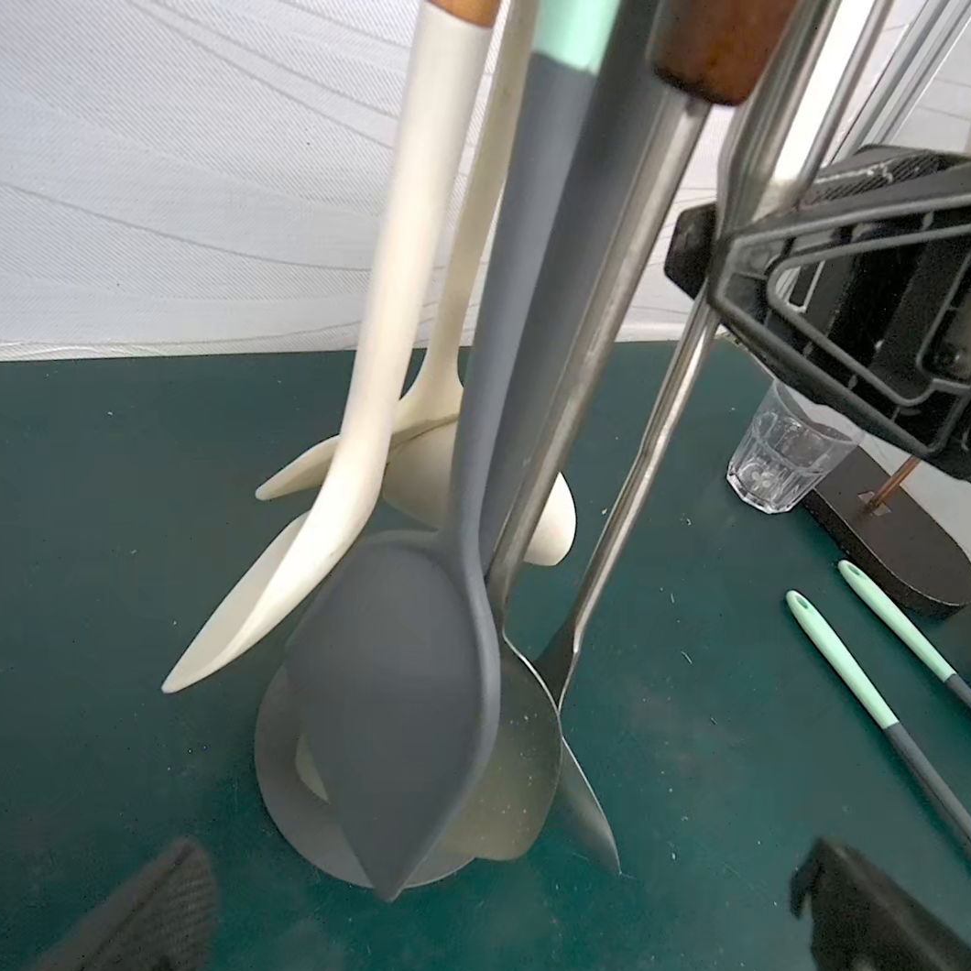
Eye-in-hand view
Where is the kitchen utensil rack at pixel (276, 762) left-right relative to the gripper fingers, and how far? Answer in cm.
=> 11.1 centimeters to the left.
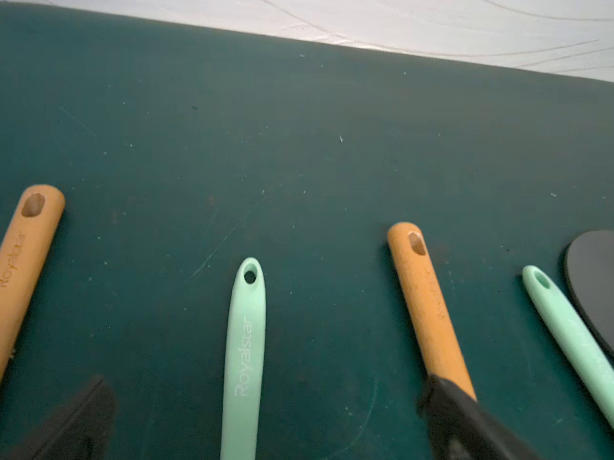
Where is the mint handle left-right relative to the gripper fingers, and how far? Answer in cm.
=> 1.2 centimeters to the left.
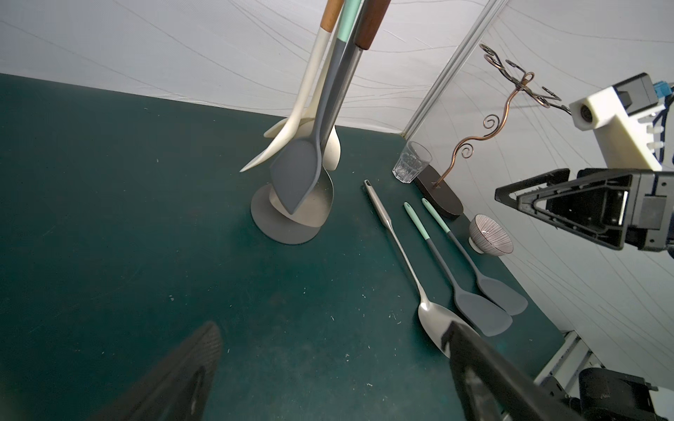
Where is the grey spatula at pixel (297, 174) left-right relative to the gripper fingers, and how far? Answer in cm.
=> 4.9 centimeters to the left.
